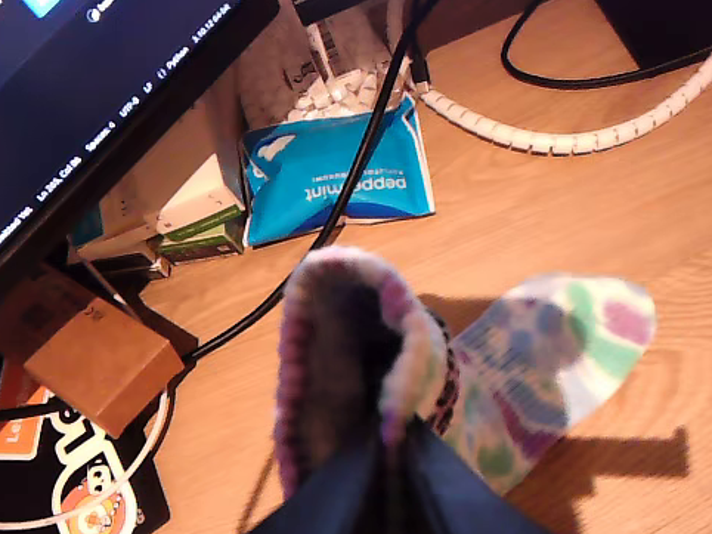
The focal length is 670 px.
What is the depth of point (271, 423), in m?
0.38
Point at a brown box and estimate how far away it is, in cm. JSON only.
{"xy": [101, 355], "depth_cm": 35.5}
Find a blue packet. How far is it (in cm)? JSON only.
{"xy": [330, 172], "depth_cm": 39.2}
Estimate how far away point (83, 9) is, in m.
0.26
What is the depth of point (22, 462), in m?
0.38
